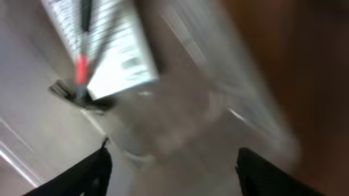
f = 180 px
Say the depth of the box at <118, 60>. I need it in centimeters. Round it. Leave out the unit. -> 18
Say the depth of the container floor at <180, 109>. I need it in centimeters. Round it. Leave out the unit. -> 23
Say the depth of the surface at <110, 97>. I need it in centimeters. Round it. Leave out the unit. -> 22
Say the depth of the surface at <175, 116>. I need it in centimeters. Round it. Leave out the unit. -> 23
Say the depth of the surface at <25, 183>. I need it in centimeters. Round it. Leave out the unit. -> 25
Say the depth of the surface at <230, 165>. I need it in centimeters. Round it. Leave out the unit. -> 25
